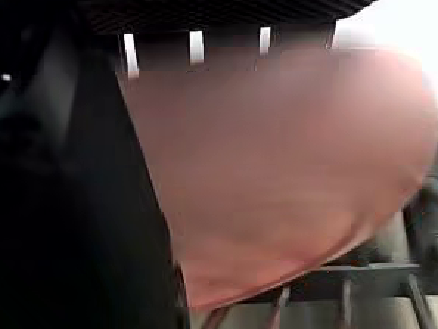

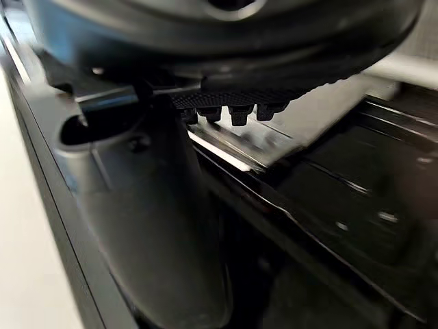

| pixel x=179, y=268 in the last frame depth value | 0.064 m |
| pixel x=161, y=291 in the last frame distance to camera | 0.065 m |
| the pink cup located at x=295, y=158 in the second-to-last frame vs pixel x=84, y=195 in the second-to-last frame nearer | Pixel x=84, y=195 in the second-to-last frame |
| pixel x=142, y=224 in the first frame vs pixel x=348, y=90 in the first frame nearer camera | Pixel x=142, y=224 in the first frame |
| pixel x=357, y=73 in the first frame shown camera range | 0.111 m |
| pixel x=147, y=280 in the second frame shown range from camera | 0.062 m |
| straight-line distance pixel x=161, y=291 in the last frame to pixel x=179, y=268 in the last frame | 0.010 m |
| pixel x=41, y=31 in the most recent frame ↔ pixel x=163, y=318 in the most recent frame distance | 0.086 m |
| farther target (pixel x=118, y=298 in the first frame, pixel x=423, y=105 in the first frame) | Pixel x=423, y=105 in the first frame |
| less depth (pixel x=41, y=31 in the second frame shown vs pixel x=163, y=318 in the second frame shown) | Pixel x=41, y=31 in the second frame shown |
